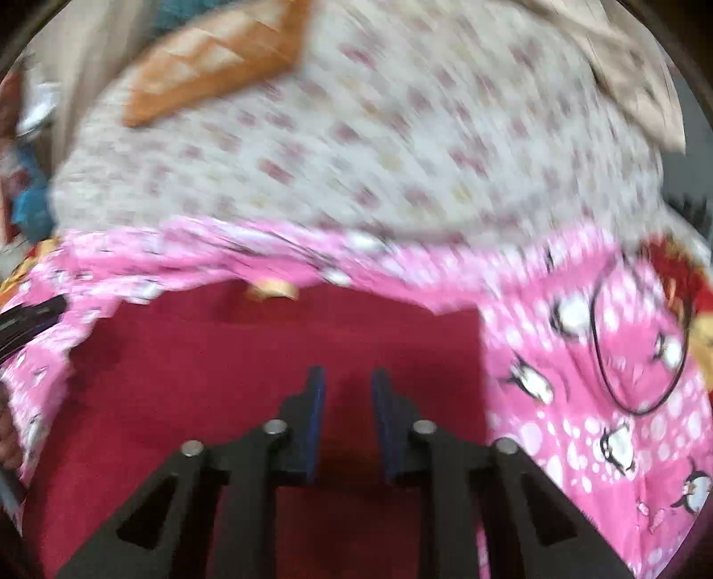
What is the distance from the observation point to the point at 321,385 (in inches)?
4.17

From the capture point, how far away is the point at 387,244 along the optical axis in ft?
0.98

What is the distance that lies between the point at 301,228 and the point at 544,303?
0.28 metres

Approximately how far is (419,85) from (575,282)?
31.7 centimetres

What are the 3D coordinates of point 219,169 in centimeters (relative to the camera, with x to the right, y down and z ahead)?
(-19.0, -20.5, 34.7)

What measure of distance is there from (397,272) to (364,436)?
0.19 metres

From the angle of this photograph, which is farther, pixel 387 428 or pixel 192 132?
pixel 192 132

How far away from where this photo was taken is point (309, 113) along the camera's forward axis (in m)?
0.32

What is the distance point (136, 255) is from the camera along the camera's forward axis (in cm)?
35.1

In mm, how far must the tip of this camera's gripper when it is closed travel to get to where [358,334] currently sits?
84

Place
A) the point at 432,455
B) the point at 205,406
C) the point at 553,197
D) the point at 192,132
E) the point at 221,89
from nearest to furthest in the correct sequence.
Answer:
1. the point at 432,455
2. the point at 205,406
3. the point at 553,197
4. the point at 221,89
5. the point at 192,132

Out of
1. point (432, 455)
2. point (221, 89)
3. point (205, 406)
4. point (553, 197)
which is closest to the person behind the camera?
point (432, 455)

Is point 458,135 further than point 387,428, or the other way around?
point 458,135

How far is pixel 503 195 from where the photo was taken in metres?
0.28

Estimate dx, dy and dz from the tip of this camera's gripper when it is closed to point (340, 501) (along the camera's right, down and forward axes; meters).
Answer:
(-0.003, 0.062, -0.020)

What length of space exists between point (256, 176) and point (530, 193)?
0.37 m

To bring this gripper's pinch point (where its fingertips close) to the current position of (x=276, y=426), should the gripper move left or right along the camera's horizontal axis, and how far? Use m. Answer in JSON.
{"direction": "left", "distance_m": 0.022}

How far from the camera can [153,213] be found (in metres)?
0.37

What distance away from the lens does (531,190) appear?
0.27m

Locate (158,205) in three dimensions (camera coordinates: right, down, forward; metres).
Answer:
(-0.319, -0.168, 0.365)

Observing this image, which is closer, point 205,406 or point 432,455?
point 432,455

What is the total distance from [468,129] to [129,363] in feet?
1.60

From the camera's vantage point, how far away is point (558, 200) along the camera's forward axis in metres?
0.26

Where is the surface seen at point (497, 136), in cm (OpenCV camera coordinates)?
(21.3, -23.2, 28.1)

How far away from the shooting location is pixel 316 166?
0.32 meters

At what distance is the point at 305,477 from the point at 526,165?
0.40 m

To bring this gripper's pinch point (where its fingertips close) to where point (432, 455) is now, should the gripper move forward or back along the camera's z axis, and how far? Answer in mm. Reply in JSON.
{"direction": "back", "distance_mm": 64}
